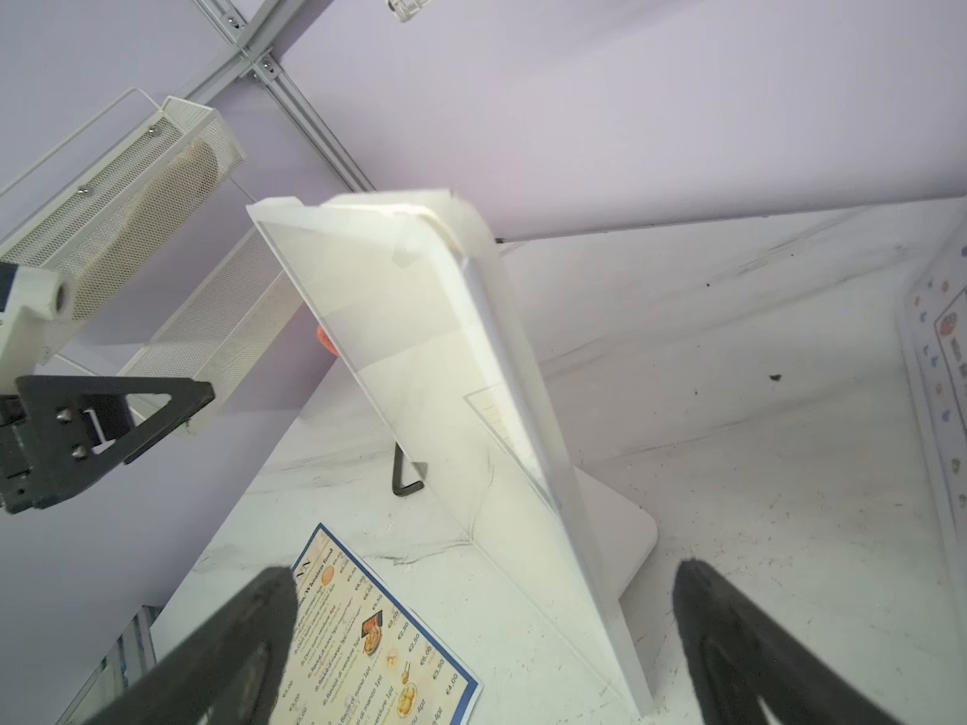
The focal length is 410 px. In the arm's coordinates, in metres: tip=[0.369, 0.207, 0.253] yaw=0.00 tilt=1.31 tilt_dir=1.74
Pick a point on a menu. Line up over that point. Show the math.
Menu: at (372, 670)
Spot straight below the gripper: (694, 718)
Offset right in the picture ≈ -0.257 m
Offset up in the picture ≈ 0.041 m
Picture right, in the arm's axes = (cos(yaw), sin(yaw)) = (cos(0.00), sin(0.00)) = (1.000, 0.000)
Picture up, in the arm's axes = (-sin(yaw), cos(yaw)) = (0.000, 1.000)
Move = offset right × picture right + offset up × picture up = -0.257 × (1.000, 0.000) + 0.041 × (0.000, 1.000) = (-0.257, 0.041) m
Target = tip + move = (0.369, 0.207) + (-0.257, 0.041) = (0.112, 0.248) m
Length of the move = √((-0.257)² + 0.041²) = 0.260 m
Lined up before moving (within 0.02 m)? 0.260 ≥ 0.02, so no
